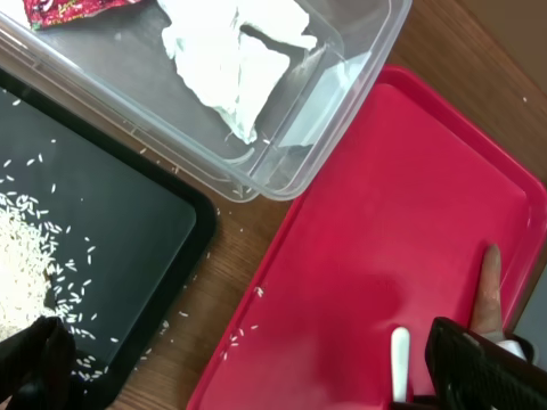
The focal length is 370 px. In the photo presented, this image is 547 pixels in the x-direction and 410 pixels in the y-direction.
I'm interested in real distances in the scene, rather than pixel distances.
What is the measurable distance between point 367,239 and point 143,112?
253 mm

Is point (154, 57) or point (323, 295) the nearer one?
point (154, 57)

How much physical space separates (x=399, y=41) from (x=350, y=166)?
0.466 ft

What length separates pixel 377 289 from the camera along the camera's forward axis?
382 millimetres

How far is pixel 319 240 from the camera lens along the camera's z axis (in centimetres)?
35.7

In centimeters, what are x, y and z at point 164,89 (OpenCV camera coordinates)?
(-9.0, -9.5, 29.8)

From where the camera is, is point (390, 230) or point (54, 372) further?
point (390, 230)

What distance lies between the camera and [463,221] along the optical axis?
419 millimetres

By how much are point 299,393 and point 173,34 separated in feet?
1.102

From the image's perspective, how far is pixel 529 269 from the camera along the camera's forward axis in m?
0.439

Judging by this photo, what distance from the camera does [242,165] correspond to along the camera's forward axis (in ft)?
1.053

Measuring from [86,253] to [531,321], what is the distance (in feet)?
1.610

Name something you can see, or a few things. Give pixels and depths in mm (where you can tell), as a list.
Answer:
- clear tub (328, 125)
- spoon (400, 353): 389 mm
- brown stick (487, 289): 416 mm
- red wrapper (67, 9)

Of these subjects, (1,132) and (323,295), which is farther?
(323,295)

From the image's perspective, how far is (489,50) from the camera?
428 millimetres

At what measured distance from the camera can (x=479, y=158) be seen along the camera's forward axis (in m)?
0.424

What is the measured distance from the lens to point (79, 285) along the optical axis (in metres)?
0.282

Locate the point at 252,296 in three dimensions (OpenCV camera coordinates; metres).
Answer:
(-0.020, 0.083, 0.336)
